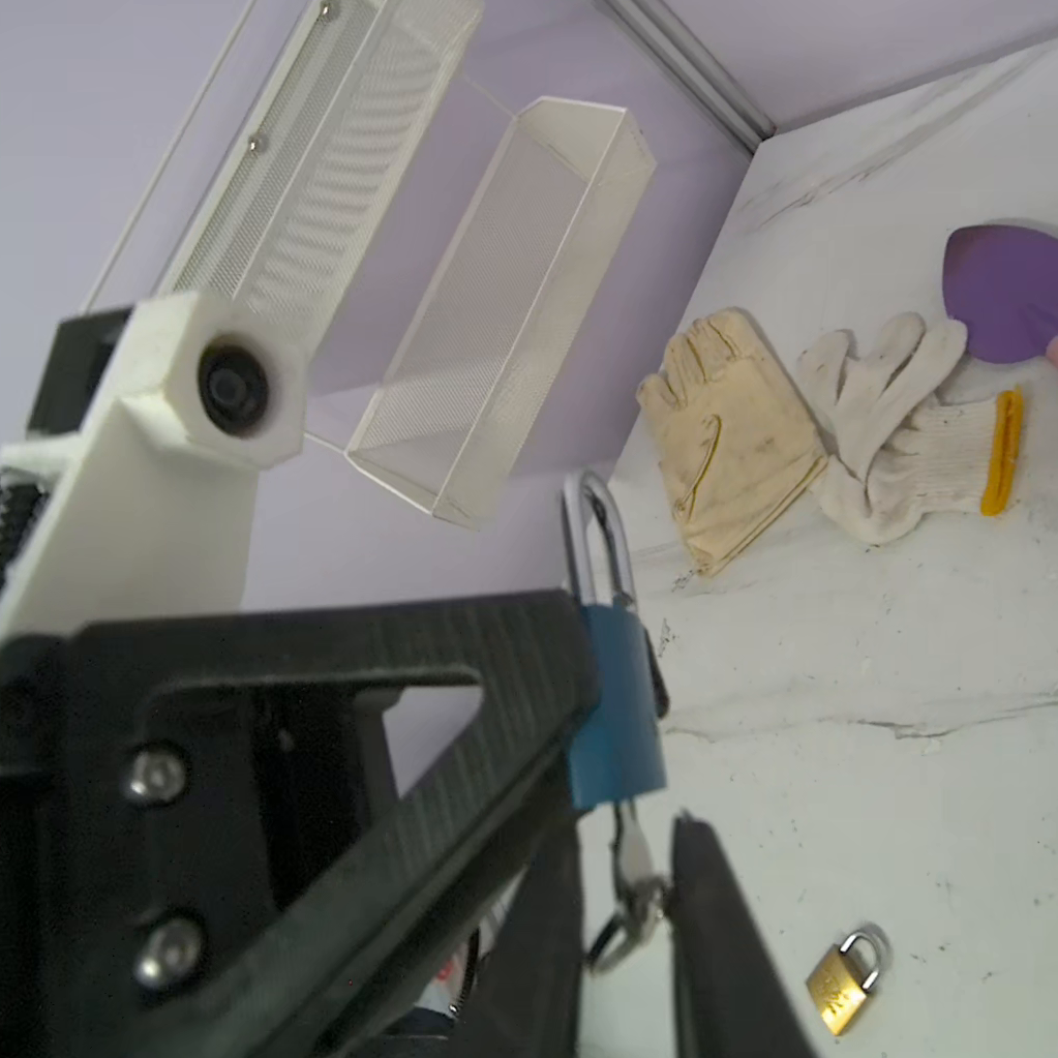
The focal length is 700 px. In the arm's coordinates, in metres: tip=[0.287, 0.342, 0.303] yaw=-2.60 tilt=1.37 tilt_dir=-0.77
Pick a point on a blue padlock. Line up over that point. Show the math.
Blue padlock: pixel (610, 709)
Spot straight below the gripper: (610, 858)
Offset right in the picture ≈ 0.009 m
Offset up in the picture ≈ 0.015 m
Picture right, in the arm's axes = (cos(yaw), sin(yaw)) = (cos(-2.60), sin(-2.60)) = (-0.857, -0.516)
Picture up, in the arm's axes = (-sin(yaw), cos(yaw)) = (0.516, -0.857)
Move = offset right * picture right + offset up * picture up = 0.009 * (-0.857, -0.516) + 0.015 * (0.516, -0.857) = (0.000, -0.017) m
Target = tip + move = (0.287, 0.342) + (0.000, -0.017) = (0.287, 0.325) m
Distance to move = sqrt(0.000^2 + (-0.017)^2) = 0.017 m
Lined up to begin with (within 0.02 m)? 0.017 < 0.02, so yes
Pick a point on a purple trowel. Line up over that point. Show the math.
Purple trowel: pixel (1019, 291)
Spot straight below the gripper: (610, 858)
Offset right in the picture ≈ 0.055 m
Offset up in the picture ≈ 0.319 m
Picture right, in the arm's axes = (cos(yaw), sin(yaw)) = (cos(-2.60), sin(-2.60)) = (-0.857, -0.516)
Picture up, in the arm's axes = (-sin(yaw), cos(yaw)) = (0.516, -0.857)
Move = offset right * picture right + offset up * picture up = 0.055 * (-0.857, -0.516) + 0.319 * (0.516, -0.857) = (0.117, -0.302) m
Target = tip + move = (0.287, 0.342) + (0.117, -0.302) = (0.404, 0.040) m
Distance to move = sqrt(0.117^2 + (-0.302)^2) = 0.324 m
Lined up to begin with (within 0.02 m)? 0.324 >= 0.02, so no
